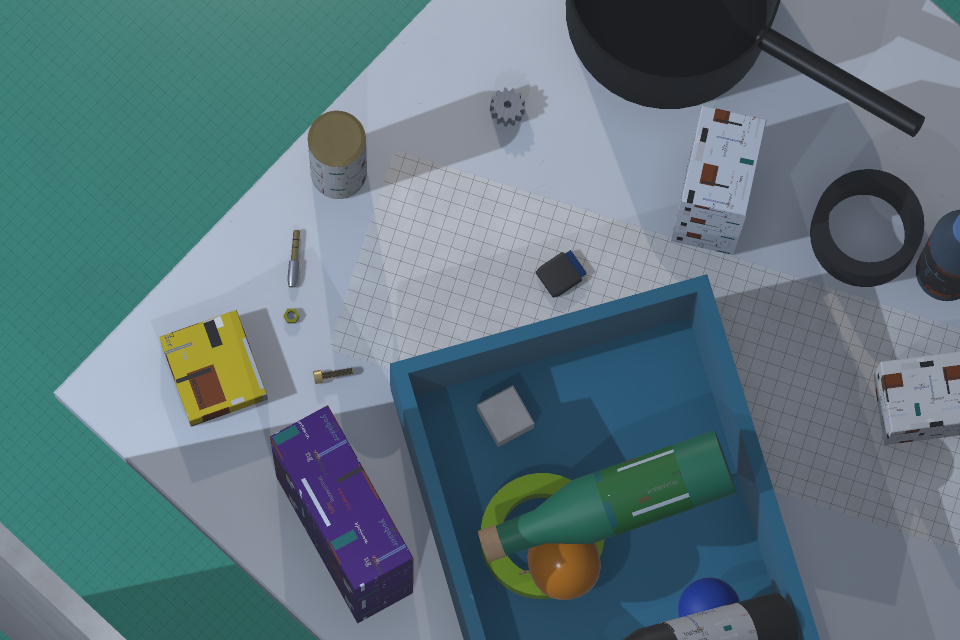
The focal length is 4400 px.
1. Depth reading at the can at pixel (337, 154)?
About 4.00 m.
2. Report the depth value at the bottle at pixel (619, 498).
About 3.92 m.
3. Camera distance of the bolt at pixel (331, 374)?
About 4.09 m.
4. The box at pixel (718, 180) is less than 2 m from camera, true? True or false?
False.
